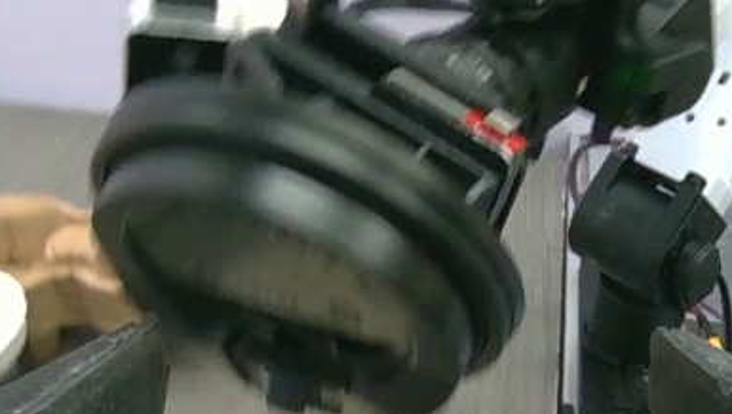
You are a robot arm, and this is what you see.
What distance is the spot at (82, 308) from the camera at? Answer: about 54.2 centimeters
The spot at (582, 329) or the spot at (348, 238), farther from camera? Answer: the spot at (582, 329)
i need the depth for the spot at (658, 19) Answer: about 32.6 centimeters
